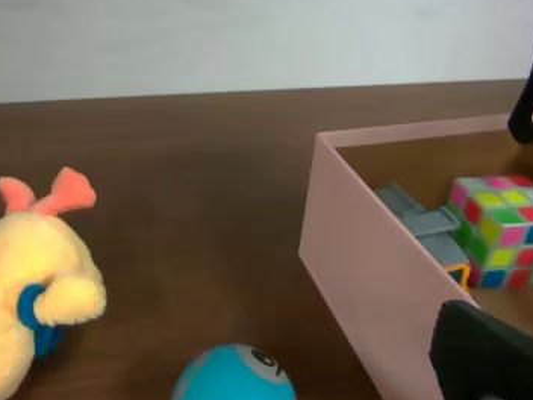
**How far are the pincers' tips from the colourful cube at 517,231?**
29.7 cm

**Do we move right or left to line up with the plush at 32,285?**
left

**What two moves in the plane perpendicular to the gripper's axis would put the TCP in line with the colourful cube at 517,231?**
right 20.1 cm; down 10.9 cm

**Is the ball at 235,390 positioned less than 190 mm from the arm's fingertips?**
yep

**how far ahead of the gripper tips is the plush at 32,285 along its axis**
13.7 cm

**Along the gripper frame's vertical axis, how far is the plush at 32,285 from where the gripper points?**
down 10.9 cm

